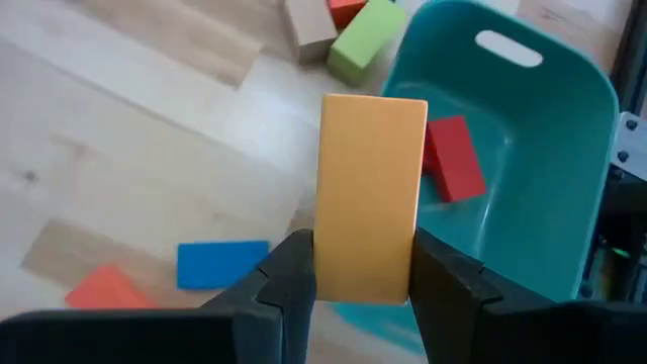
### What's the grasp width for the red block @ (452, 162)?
34 mm.

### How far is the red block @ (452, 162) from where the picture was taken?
236 mm.

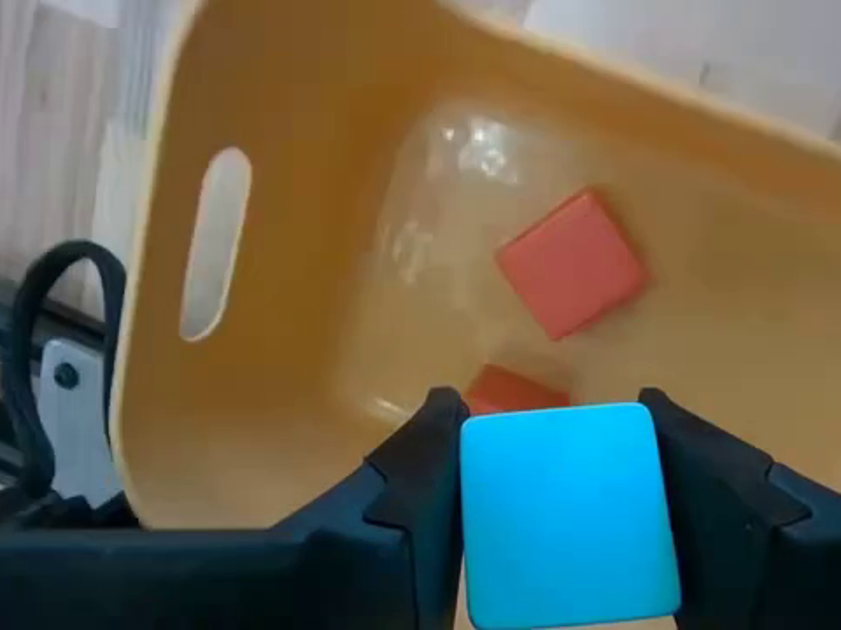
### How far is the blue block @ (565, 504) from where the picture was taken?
77 mm.

